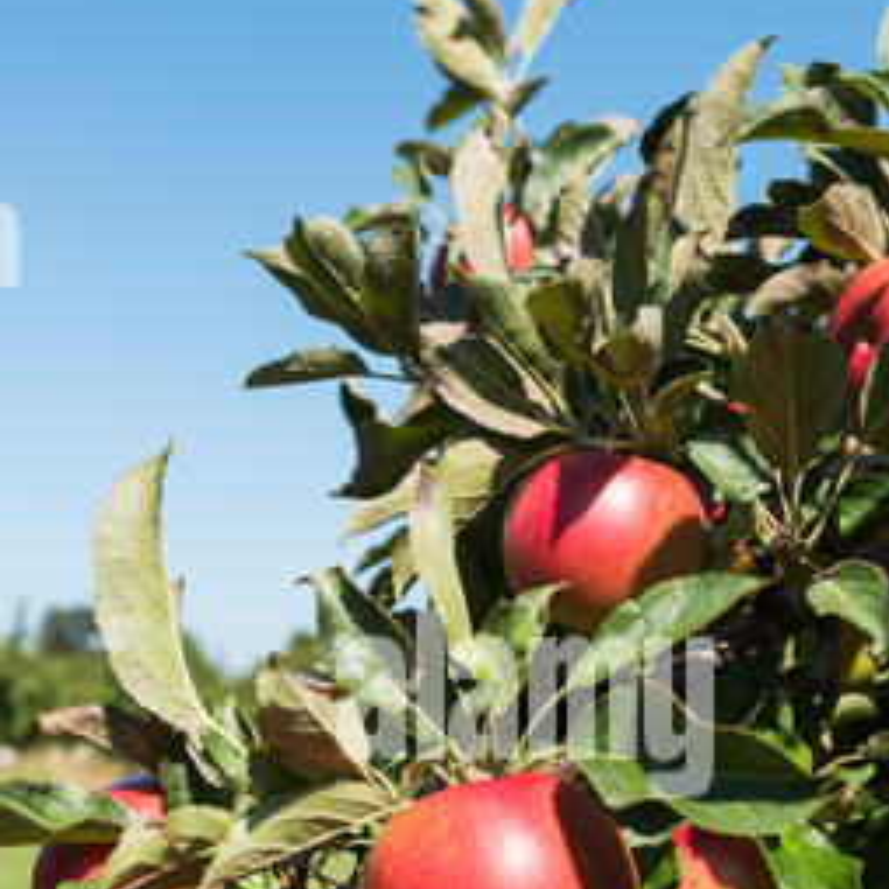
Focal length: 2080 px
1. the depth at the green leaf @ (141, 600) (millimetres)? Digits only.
622
